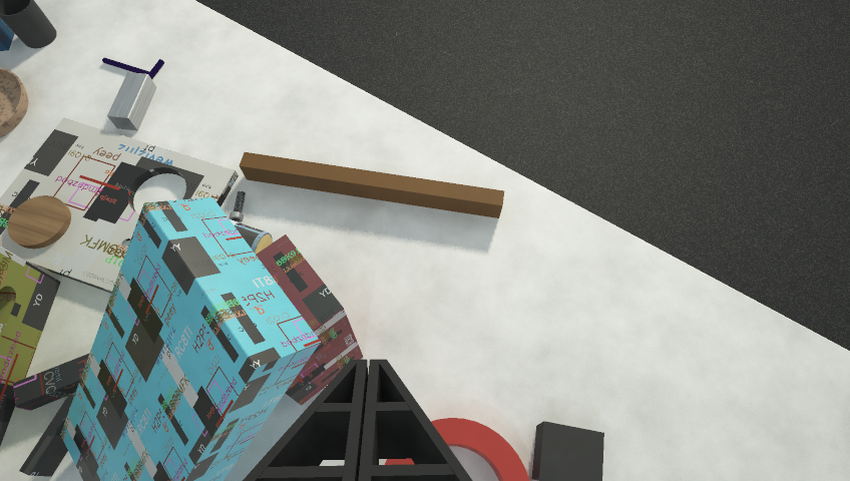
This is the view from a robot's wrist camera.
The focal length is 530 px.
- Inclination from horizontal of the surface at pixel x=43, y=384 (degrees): 0 deg
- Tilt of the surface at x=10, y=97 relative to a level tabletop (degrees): 0 deg
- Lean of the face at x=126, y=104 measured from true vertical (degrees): 89 deg
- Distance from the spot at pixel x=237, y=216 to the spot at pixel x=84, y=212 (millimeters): 142 millimeters
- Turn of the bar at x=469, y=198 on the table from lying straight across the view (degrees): 10 deg
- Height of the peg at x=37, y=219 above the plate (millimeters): 7 millimeters
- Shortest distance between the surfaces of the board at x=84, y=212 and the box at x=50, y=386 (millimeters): 50 millimeters
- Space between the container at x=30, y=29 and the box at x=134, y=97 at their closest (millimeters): 126 millimeters
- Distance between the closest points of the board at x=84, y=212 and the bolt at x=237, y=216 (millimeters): 11 millimeters
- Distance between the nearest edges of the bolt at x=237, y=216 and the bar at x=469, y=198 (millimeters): 18 millimeters
